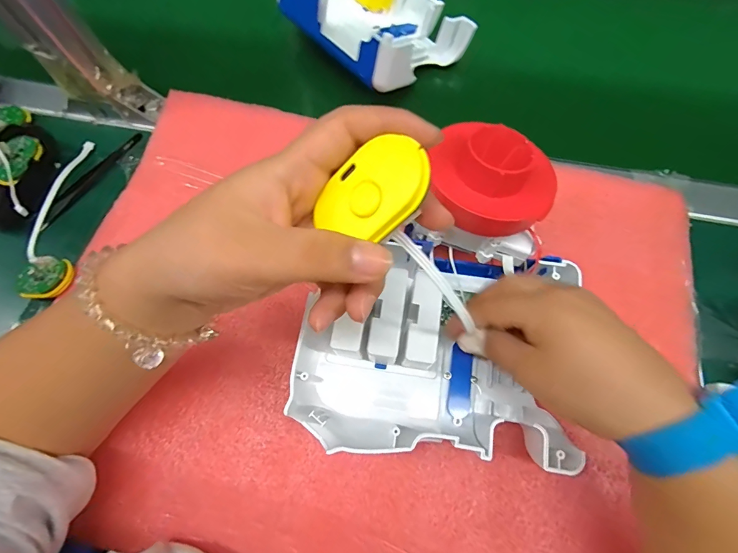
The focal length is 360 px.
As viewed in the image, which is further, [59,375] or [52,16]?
[52,16]

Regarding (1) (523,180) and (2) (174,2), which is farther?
(2) (174,2)

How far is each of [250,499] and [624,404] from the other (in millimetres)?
239

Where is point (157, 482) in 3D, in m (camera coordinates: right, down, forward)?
(-0.152, 0.148, 0.260)

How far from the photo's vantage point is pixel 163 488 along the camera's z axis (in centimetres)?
25.9

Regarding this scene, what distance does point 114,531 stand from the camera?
0.250 meters

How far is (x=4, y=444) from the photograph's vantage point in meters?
0.200

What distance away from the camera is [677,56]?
2.071ft

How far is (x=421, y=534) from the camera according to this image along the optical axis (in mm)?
243

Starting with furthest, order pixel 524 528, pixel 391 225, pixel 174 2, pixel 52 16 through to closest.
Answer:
1. pixel 174 2
2. pixel 52 16
3. pixel 524 528
4. pixel 391 225

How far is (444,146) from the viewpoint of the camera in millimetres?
227

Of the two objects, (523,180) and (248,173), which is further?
(523,180)

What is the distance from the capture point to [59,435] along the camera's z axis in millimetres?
233

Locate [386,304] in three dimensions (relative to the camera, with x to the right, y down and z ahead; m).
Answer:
(0.011, 0.018, 0.234)

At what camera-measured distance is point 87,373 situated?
0.229 meters

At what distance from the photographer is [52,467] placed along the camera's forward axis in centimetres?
20.7

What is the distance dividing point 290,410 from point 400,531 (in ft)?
0.372

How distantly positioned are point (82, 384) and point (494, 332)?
261mm

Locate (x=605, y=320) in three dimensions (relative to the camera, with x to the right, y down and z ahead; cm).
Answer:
(11.5, 2.1, 17.6)

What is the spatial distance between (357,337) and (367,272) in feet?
0.335

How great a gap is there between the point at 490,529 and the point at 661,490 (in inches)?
4.24

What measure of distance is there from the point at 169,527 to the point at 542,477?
26.1 cm

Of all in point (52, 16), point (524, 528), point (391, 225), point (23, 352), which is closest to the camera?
point (391, 225)
